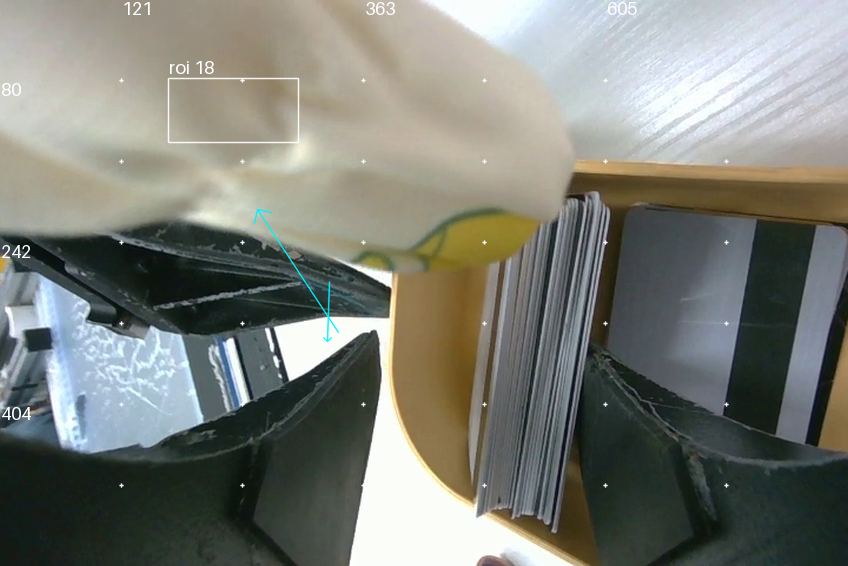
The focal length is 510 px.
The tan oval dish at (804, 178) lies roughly 9 cm from the fingertips.
